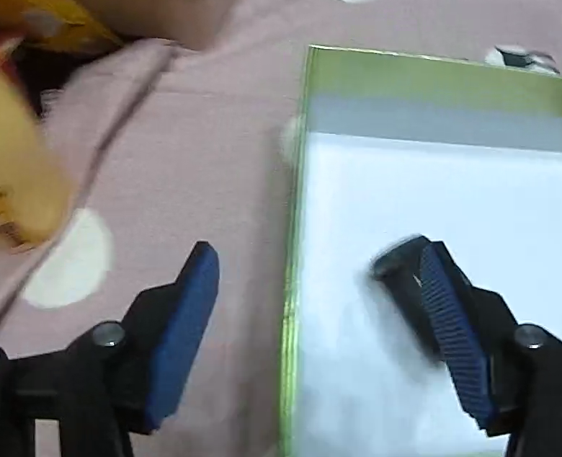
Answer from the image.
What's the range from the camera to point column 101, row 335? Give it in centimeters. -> 8.3
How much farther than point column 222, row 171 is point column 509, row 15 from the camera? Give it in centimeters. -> 9.5
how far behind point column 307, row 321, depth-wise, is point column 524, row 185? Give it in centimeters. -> 4.0
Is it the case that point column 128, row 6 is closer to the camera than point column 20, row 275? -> No.
